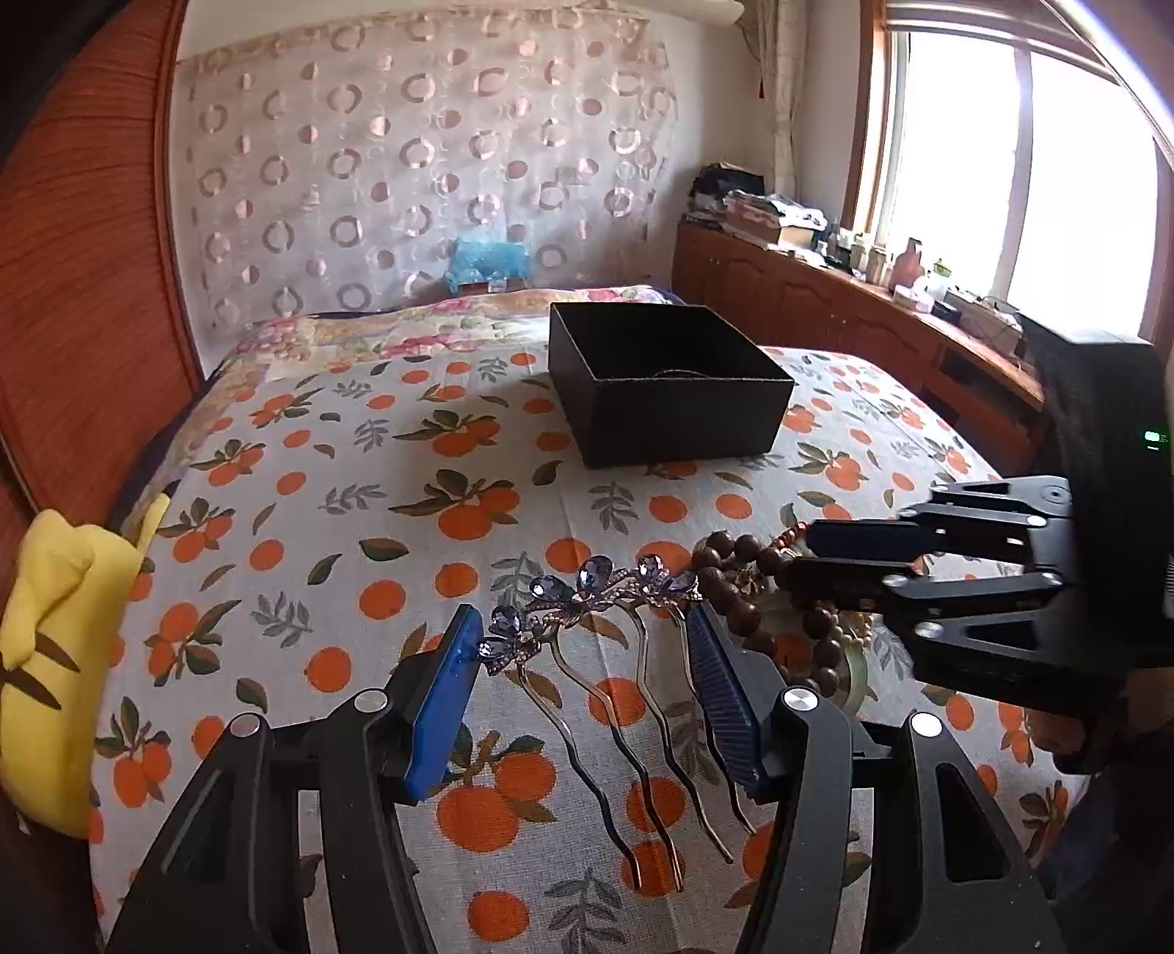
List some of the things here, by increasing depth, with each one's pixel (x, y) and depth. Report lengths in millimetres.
brown bead bracelet: [731, 572]; 197 mm
black open box: [635, 383]; 221 mm
pink bottle: [908, 267]; 1143 mm
brown wooden cabinet: [776, 299]; 1559 mm
blue plastic bag: [472, 262]; 1794 mm

